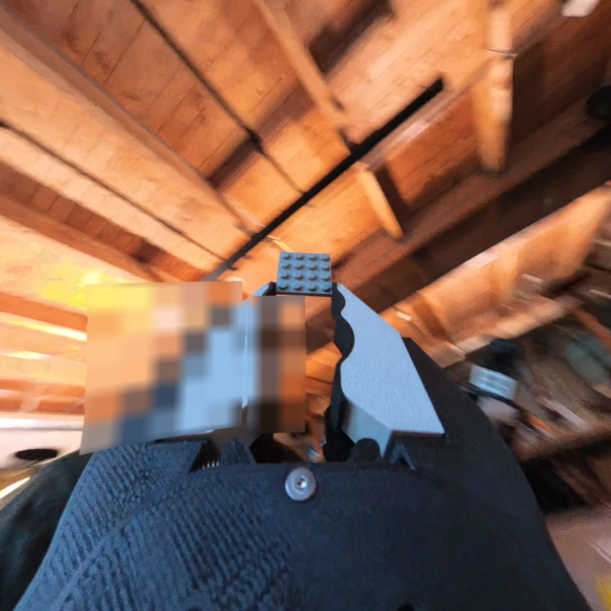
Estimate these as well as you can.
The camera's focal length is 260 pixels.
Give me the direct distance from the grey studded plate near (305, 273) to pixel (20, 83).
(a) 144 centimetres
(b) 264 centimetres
(b) 264 centimetres
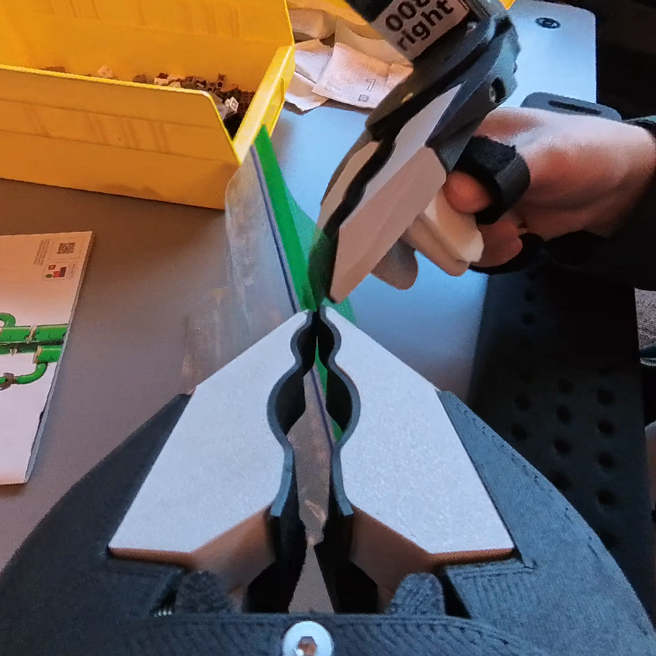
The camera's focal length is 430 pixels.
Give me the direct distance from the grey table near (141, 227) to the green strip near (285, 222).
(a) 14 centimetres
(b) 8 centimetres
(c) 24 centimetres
(c) 24 centimetres
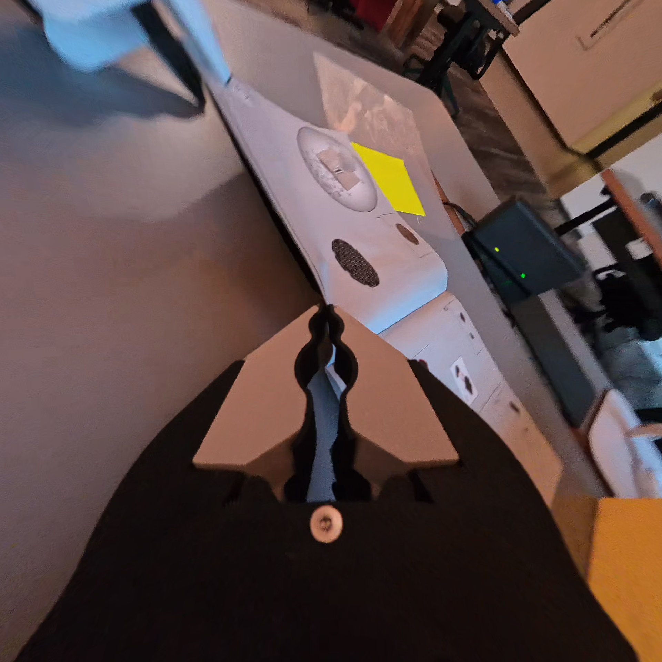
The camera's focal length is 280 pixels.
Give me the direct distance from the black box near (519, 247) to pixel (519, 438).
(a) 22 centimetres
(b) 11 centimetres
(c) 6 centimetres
(a) 22 centimetres
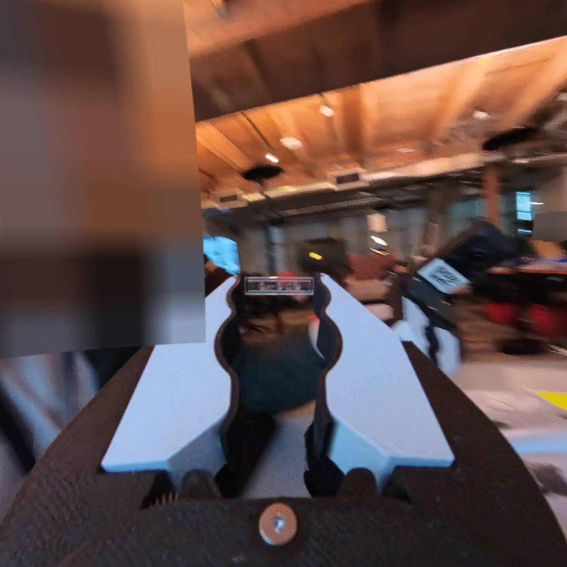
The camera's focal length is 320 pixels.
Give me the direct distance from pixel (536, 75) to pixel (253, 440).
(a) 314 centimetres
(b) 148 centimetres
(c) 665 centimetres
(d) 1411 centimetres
(c) 665 centimetres
